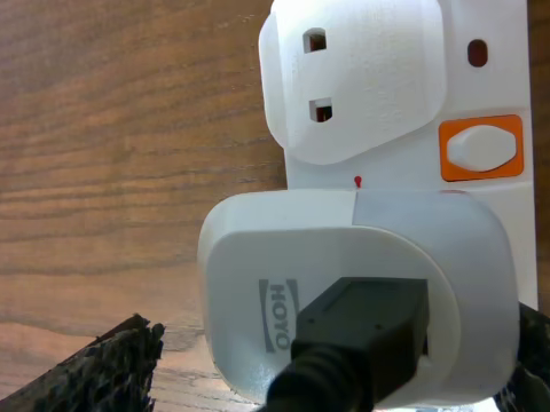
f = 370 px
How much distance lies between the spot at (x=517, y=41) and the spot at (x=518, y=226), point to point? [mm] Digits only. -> 46
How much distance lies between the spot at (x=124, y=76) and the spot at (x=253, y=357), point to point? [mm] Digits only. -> 127
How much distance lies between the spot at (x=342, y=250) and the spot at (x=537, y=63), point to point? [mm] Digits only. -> 87
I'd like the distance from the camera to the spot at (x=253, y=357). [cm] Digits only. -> 8.1
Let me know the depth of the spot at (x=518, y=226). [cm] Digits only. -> 9.1
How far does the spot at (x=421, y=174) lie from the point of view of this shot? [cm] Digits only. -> 9.3
